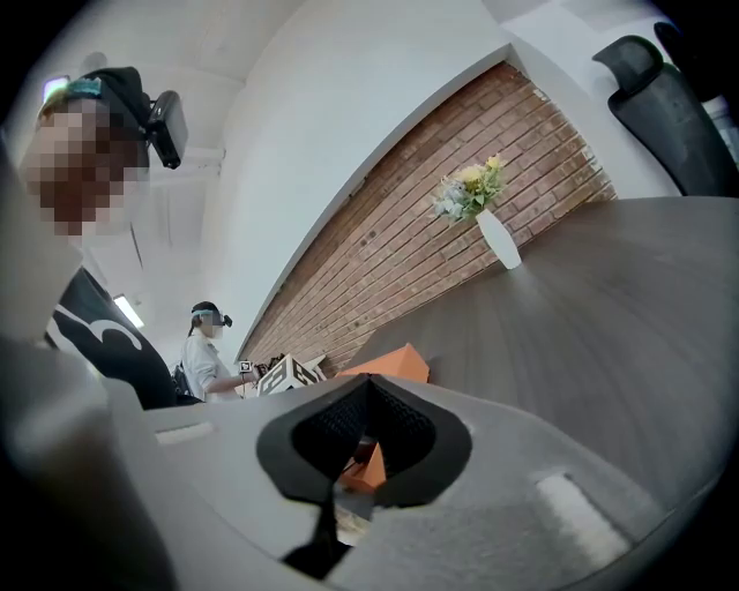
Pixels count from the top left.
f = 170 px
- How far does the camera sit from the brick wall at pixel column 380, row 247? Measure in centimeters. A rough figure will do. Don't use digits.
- eighty-five centimetres
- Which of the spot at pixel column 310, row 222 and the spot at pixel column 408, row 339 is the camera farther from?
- the spot at pixel column 310, row 222
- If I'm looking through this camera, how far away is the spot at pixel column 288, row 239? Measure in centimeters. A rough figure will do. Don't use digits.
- ninety-seven centimetres
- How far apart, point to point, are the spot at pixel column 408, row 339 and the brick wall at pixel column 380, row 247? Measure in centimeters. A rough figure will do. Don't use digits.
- forty-seven centimetres
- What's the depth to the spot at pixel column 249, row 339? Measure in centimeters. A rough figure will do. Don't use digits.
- two hundred twenty-five centimetres
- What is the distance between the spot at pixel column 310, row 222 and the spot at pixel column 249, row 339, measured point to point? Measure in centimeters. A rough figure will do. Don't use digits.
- two hundred thirty-one centimetres
